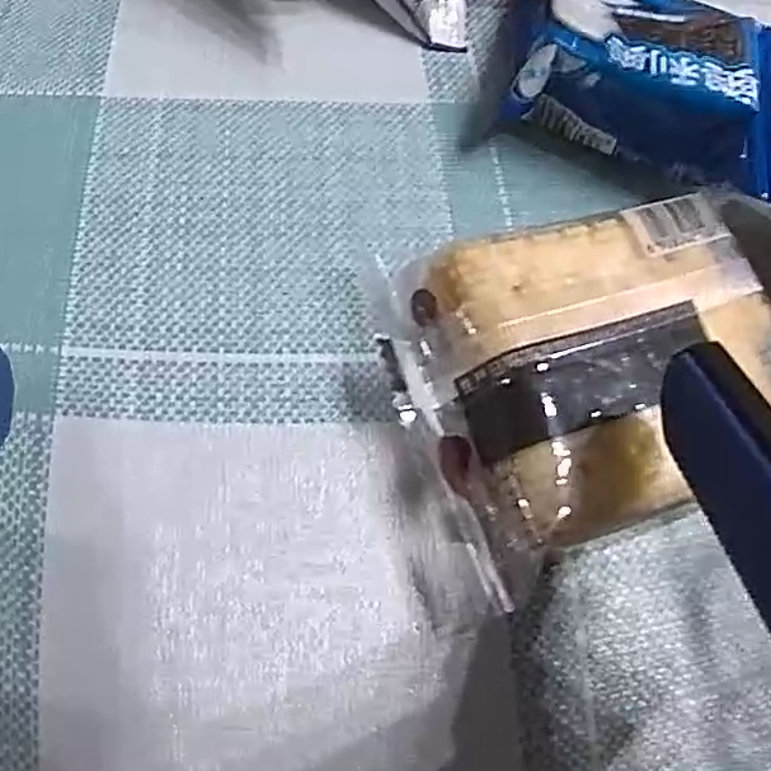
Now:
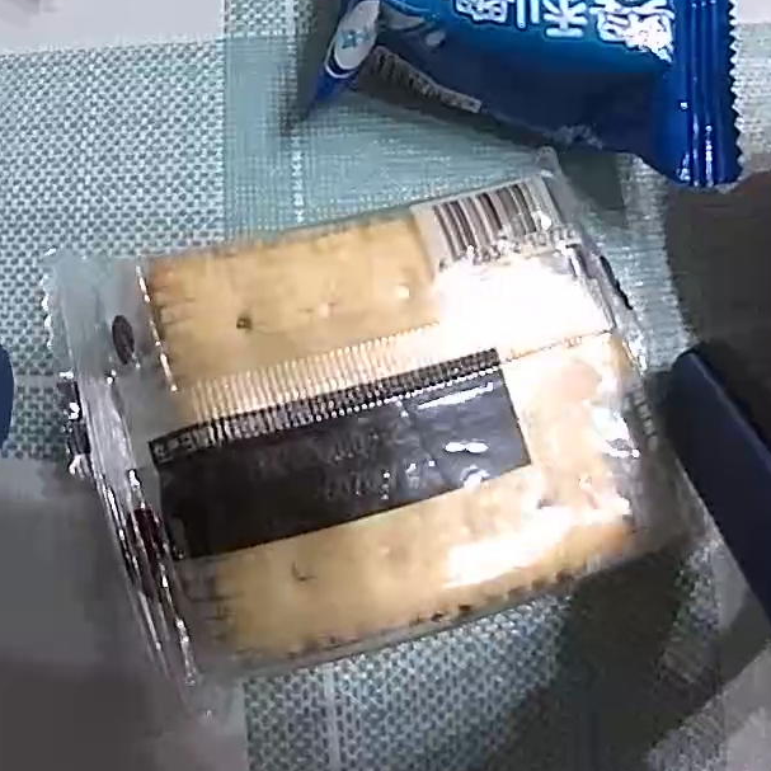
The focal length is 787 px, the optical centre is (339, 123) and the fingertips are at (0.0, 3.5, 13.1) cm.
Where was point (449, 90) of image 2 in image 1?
[594, 131]
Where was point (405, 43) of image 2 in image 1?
[569, 85]
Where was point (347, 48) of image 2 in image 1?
[529, 79]
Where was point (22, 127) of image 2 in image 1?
[269, 158]
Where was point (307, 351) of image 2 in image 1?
[564, 306]
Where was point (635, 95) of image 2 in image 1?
[732, 135]
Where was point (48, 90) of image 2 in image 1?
[290, 131]
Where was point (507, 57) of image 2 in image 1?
[641, 101]
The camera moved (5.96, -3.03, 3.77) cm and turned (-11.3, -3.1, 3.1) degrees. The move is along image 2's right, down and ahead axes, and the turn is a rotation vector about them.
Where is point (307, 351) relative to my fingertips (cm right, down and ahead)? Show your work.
Same point in image 1: (564, 306)
Lens distortion: small
Without the rotation = (564, 306) rotated by (11.3, 3.1, -3.1) degrees = (610, 136)
Parallax in x = 610 - 307 = 303 px
Pixels from centre = 610 - 339 = 271 px
Depth = (focal length * move right - pixels from centre * move ahead) / parallax = (787 * 5.96 - 271 * 3.77) / 303 = (4690.52 - 1021.67) / 303 = 3668.85 / 303 = 12.1 cm
Right of the camera = (x - centre x) * depth / focal length = (307 - 339) * 12.1 / 787 = -0.5 cm
Down from the camera = (y - centre y) * depth / focal length = (351 - 123) * 12.1 / 787 = 3.5 cm
From the fingertips = (right, down, depth) - fingertips = (-0.5, 3.5, 12.1) - (0.0, 3.5, 13.1) = (-0.5, 0.0, -1.0) cm
Would closing now pinch that exact spot? yes
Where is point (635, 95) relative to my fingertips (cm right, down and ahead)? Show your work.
Same point in image 1: (732, 135)
Lens distortion: too large to triangulate
Estimated depth: about 13.7 cm
Right of the camera: about 5.4 cm
Down from the camera: about -0.5 cm
From the fingertips = (right, down, depth) - fingertips = (5.4, -0.5, 13.7) - (0.0, 3.5, 13.1) = (5.4, -4.0, 0.6) cm
Would closing now pinch that exact spot? no
